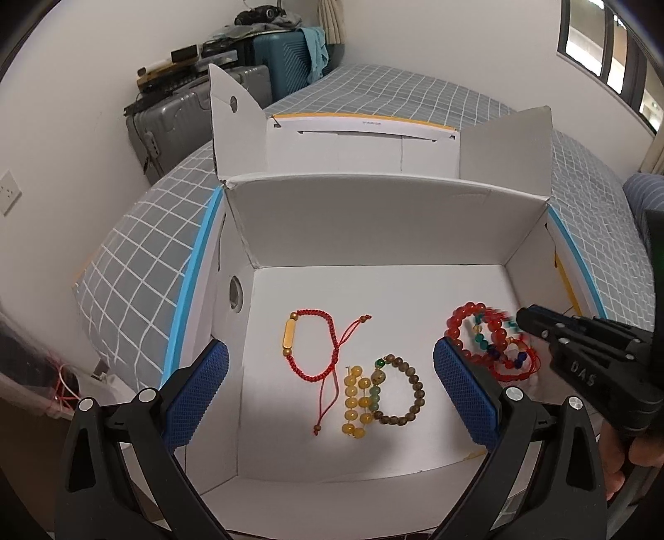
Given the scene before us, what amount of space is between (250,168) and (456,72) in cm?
107.8

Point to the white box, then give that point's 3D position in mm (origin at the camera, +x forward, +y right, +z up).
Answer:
(374, 216), at (222, 39, 50)

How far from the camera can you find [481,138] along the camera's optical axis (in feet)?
1.03

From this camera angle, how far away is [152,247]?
0.29 metres

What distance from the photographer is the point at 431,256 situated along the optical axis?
0.888 ft

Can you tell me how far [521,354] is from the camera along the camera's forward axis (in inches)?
7.93

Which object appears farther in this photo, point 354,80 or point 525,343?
point 354,80

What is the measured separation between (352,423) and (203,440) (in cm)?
12.3

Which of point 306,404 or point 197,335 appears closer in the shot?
point 197,335

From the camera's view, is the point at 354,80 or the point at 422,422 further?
the point at 354,80

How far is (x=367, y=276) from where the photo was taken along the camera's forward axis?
0.27m

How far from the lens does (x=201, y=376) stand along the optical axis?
82 mm

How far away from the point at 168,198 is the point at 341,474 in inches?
17.32

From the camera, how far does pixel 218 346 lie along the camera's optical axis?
0.325 feet

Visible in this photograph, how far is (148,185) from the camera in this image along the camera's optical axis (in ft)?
2.20

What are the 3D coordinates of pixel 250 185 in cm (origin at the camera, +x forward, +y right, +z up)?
(18.7, -6.3, 6.9)

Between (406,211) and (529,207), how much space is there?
14.4cm

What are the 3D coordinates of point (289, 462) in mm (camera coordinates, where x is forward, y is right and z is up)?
(170, -34, -160)
